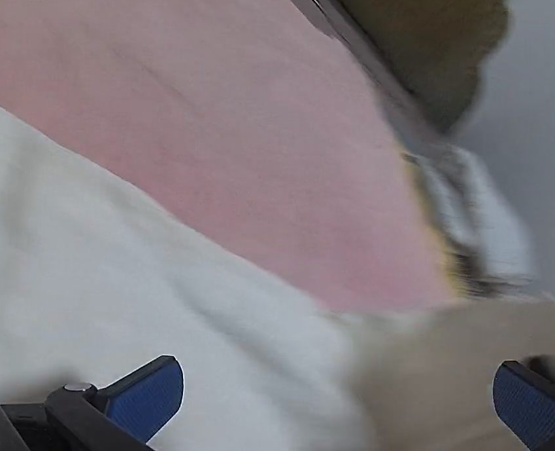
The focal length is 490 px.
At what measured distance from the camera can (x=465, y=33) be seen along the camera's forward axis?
169.7 cm

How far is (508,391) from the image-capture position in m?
0.112

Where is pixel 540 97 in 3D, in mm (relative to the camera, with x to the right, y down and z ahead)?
(1195, -612, 1947)

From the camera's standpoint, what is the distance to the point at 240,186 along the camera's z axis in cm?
31.6

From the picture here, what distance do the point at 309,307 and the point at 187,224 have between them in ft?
0.347

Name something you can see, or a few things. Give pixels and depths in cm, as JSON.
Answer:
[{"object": "pants", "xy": [44, 227], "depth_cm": 17.0}, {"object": "pink bedspread", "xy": [167, 56], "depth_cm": 31.7}]

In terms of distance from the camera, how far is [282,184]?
1.214 feet

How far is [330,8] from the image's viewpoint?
1420mm

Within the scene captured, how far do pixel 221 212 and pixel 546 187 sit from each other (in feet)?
6.440

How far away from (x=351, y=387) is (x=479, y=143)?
2.070m

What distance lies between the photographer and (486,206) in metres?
1.029

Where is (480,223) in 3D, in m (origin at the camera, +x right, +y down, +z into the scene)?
(0.435, -0.007, 0.979)

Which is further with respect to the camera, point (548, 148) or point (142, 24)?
point (548, 148)

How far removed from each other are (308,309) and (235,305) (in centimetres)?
7.1

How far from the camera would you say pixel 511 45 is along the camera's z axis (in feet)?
5.879

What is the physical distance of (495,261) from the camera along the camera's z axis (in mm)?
966

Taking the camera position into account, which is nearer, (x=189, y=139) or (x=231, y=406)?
(x=231, y=406)
